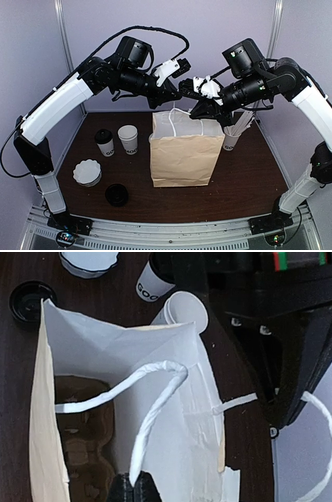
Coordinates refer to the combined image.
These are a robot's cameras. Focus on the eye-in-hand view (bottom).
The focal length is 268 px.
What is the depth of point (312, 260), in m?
0.071
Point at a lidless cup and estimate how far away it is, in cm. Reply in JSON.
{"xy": [184, 309], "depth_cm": 48.9}
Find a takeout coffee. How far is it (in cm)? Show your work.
Location: (150, 287)
Endpoints: (140, 275), (162, 295)
Size in pixels = sqrt((162 - 140)^2 + (295 - 275)^2) = 30 px
True size: about 6.5 cm
Distance from the camera = focal length * true size / size in pixels = 268 * 6.5 / 30 = 58.1 cm
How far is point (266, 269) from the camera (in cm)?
6.9
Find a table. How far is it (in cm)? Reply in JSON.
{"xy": [10, 353], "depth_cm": 45.2}
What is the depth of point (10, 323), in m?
0.471
